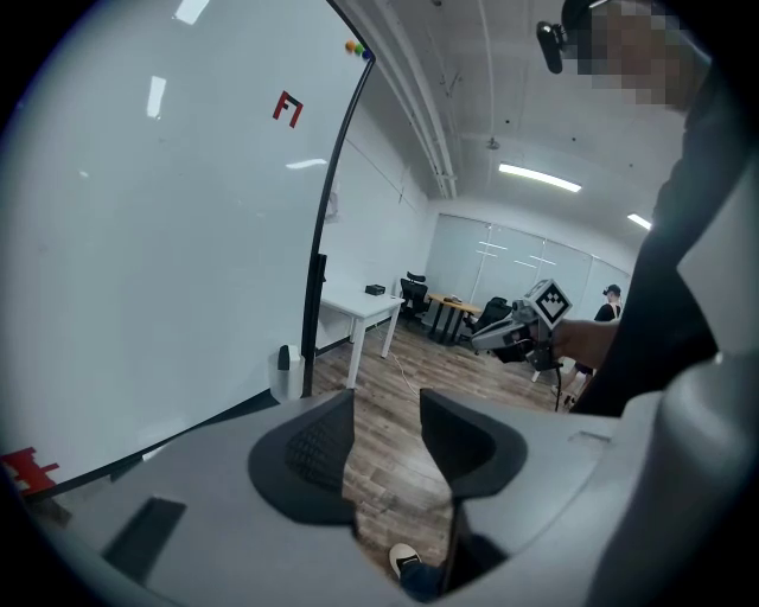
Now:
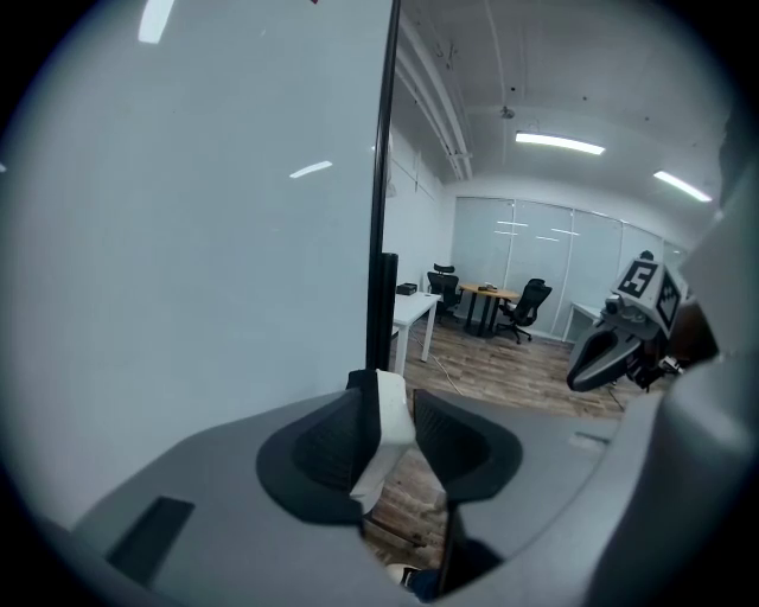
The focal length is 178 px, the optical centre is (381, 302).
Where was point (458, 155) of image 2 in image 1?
[444, 176]
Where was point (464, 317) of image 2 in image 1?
[430, 324]
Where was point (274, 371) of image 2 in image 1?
[261, 290]
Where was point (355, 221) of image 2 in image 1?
[304, 238]
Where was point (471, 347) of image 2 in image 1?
[430, 352]
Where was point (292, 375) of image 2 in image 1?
[267, 295]
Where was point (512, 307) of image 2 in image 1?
[474, 321]
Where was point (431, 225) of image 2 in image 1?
[410, 236]
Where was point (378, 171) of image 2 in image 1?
[320, 214]
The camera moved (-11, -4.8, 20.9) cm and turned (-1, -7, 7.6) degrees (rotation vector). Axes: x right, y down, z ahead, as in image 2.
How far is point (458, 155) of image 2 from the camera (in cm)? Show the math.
Same point in image 1: (444, 176)
Lens distortion: too large to triangulate
Depth by eye ≈ 220.6 cm
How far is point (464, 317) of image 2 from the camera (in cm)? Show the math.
Same point in image 1: (430, 324)
Lens distortion: small
Corrected for the turn = (430, 324) rotated by (1, 7, -7.6) degrees = (457, 313)
Parallax in x = 457 - 464 = -7 px, too small to triangulate
Depth by eye ≈ 339.2 cm
